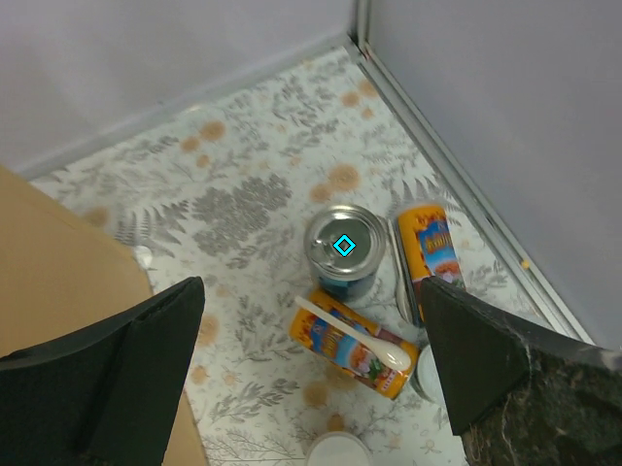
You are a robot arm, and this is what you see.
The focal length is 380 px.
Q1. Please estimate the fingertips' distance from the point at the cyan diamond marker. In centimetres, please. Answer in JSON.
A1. {"value_cm": 25.0}

